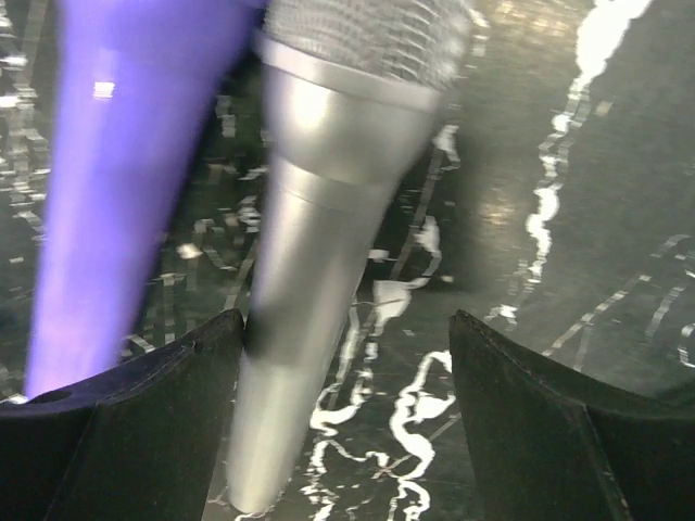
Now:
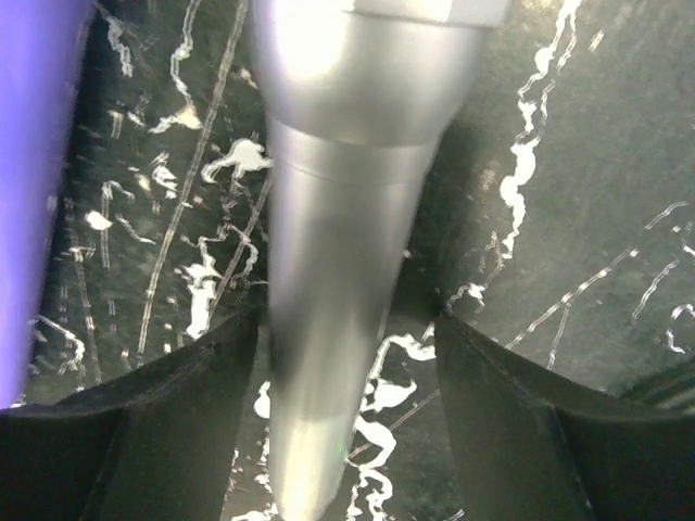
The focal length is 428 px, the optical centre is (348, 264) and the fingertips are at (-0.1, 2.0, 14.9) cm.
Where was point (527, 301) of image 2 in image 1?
[552, 320]
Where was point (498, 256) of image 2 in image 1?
[525, 281]
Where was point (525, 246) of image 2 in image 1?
[550, 272]
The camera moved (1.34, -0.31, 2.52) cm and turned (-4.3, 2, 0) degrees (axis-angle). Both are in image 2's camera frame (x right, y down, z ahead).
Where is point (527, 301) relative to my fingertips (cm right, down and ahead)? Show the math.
Match in image 1: (552, 320)
Lens distortion: small
With the camera's turn undone = (552, 320) rotated by (4.3, -2, 0) degrees = (533, 287)
Parallax in y = 287 - 301 = -14 px
Pixels from centre = 287 - 264 = 23 px
Depth = (focal length · move down - pixels from centre · move ahead) / parallax = (428 · (-0.31) - 23 · 2.52) / (-14) = (-132.68 - 57.96) / (-14) = -190.64 / (-14) = 13.6 cm
Right of the camera = (x - centre x) · depth / focal length = (527 - 348) · 13.6 / 428 = 5.7 cm
Down from the camera = (y - centre y) · depth / focal length = (301 - 264) · 13.6 / 428 = 1.2 cm
From the fingertips = (right, down, depth) - fingertips = (5.7, 1.2, 13.6) - (-0.1, 2.0, 14.9) = (5.8, -0.8, -1.3) cm
If I closed now, would that point be between the fingertips? no
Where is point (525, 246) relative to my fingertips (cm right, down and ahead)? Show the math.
Match in image 1: (550, 272)
Lens distortion: small
With the camera's turn undone = (550, 272) rotated by (4.3, -2, 0) degrees = (532, 240)
Parallax in x = 532 - 525 = 7 px, too small to triangulate
Depth by eye ≈ 13.3 cm
Right of the camera = (x - centre x) · depth / focal length = (525 - 348) · 13.3 / 428 = 5.5 cm
Down from the camera = (y - centre y) · depth / focal length = (246 - 264) · 13.3 / 428 = -0.6 cm
From the fingertips = (right, down, depth) - fingertips = (5.5, -0.6, 13.3) - (-0.1, 2.0, 14.9) = (5.6, -2.6, -1.6) cm
If I closed now, would that point be between the fingertips? no
